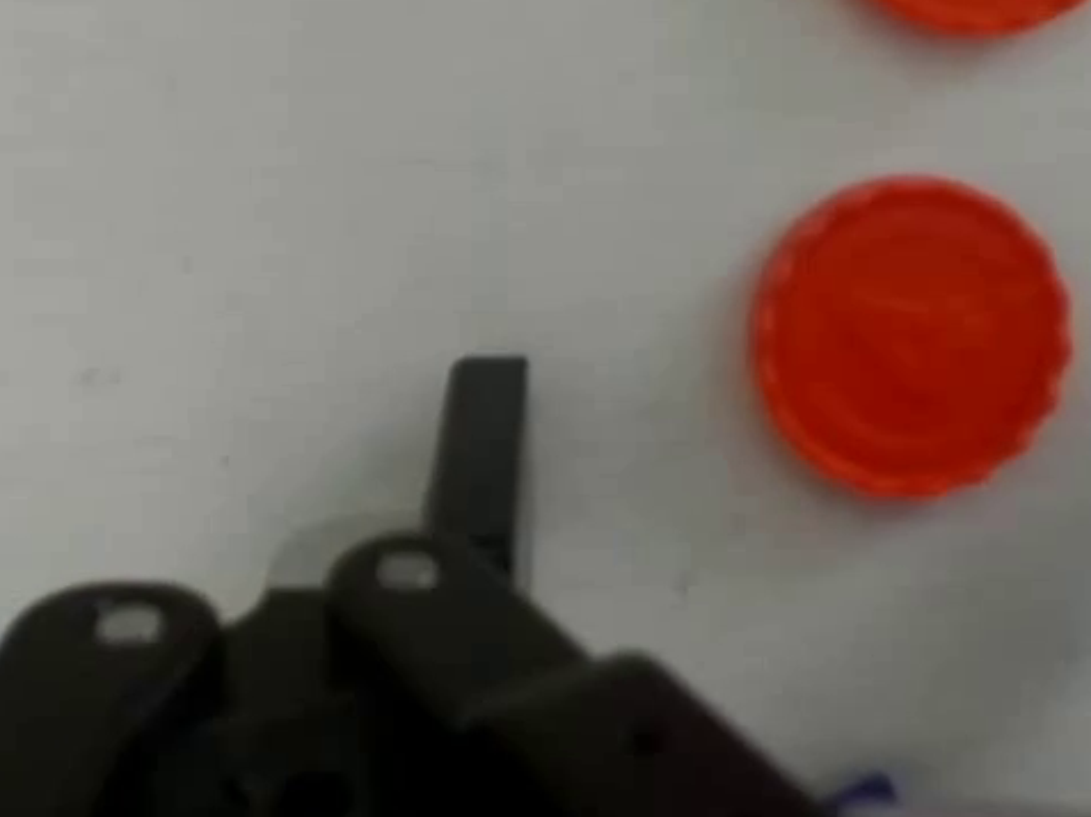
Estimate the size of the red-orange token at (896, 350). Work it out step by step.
Physical span ≈ 3.2 cm
Edges: (796, 451), (1024, 223)
Apparent span = sqrt((1024 - 796)^2 + (451 - 223)^2) = 322 px
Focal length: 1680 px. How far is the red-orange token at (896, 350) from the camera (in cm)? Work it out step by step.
Depth = focal length * physical span / apparent span = 1680 * 3.2 / 322 = 16.7 cm
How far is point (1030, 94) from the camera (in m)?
0.17
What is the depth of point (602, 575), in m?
0.17
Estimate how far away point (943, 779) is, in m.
0.18
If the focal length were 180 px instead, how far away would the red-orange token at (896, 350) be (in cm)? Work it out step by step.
Depth = focal length * physical span / apparent span = 180 * 3.2 / 322 = 1.8 cm
